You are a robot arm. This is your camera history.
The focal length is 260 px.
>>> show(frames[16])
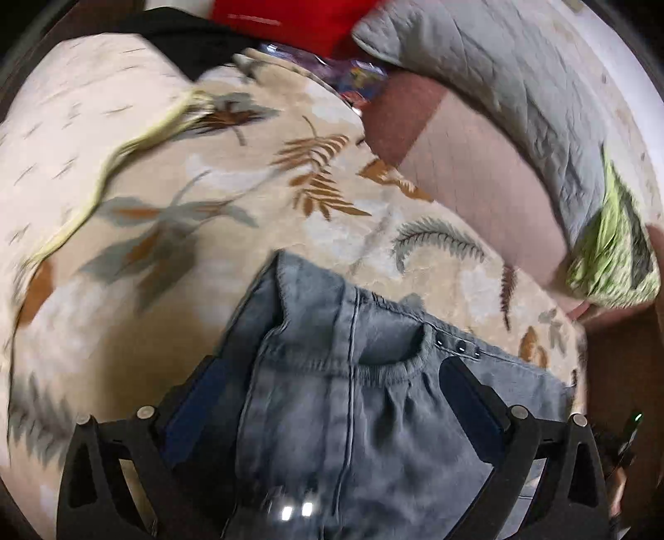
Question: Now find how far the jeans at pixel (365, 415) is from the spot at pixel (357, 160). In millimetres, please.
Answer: ~313 millimetres.

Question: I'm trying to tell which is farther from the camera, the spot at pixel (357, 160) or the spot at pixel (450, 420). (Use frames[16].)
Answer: The spot at pixel (357, 160).

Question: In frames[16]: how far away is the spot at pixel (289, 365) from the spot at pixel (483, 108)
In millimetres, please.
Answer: ~453 millimetres.

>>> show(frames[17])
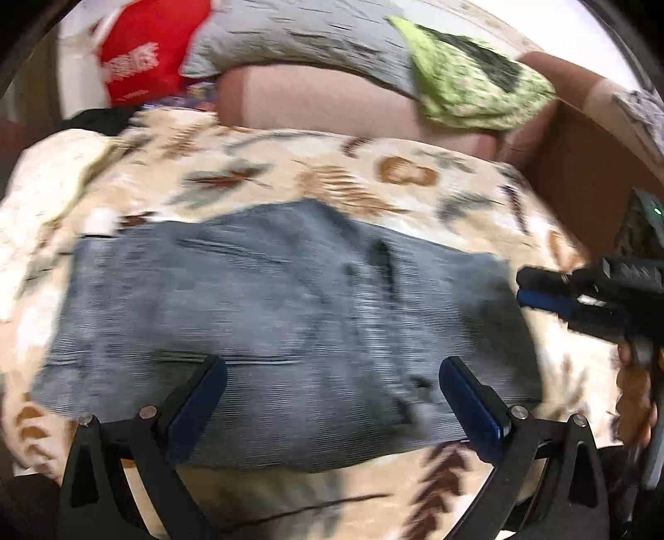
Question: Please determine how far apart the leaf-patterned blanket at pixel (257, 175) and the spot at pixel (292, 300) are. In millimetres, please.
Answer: ~230 millimetres.

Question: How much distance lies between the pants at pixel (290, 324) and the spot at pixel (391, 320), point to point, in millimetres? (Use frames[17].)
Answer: ~79 millimetres.

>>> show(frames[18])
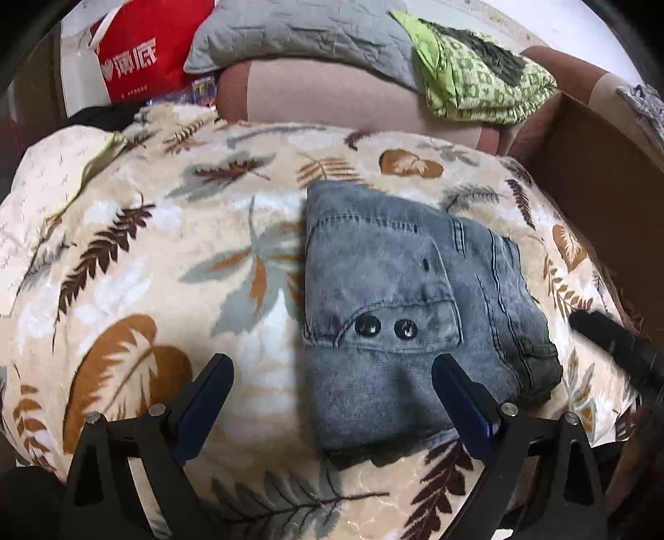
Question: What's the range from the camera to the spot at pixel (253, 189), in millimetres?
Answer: ~283 millimetres.

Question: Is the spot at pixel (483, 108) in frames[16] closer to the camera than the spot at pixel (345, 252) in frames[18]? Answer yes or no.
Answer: No.

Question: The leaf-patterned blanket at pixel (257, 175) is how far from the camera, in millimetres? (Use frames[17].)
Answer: ~330 millimetres.

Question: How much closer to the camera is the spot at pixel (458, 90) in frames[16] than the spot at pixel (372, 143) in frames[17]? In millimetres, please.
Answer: 217 millimetres.

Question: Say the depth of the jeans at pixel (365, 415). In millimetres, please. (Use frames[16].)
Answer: ~169 millimetres.

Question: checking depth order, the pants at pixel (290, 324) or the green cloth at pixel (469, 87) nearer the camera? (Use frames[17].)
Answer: The pants.

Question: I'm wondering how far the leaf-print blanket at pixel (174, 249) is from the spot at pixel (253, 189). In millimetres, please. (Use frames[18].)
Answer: ~120 millimetres.

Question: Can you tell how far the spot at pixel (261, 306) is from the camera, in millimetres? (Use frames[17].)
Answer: ~183 millimetres.

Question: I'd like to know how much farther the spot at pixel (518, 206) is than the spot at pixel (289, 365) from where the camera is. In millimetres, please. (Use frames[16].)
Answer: ~199 millimetres.

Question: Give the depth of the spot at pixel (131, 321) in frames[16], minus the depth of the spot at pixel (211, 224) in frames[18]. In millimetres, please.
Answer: -115 millimetres.

